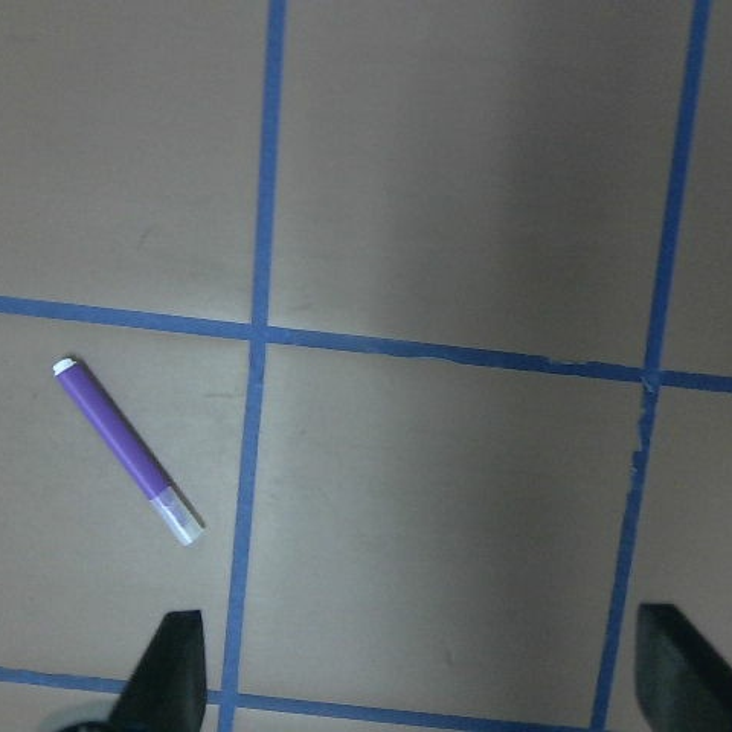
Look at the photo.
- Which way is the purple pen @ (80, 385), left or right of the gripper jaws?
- Left, as far as I can tell.
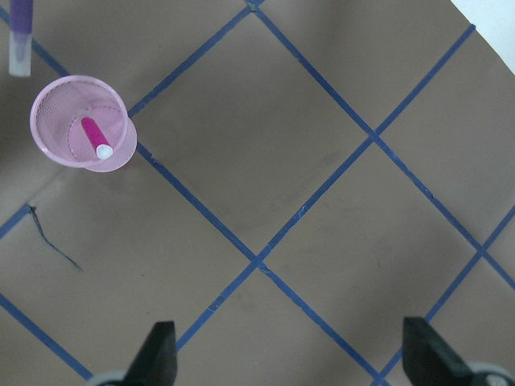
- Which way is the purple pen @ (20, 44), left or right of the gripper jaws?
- Left, as far as I can tell.
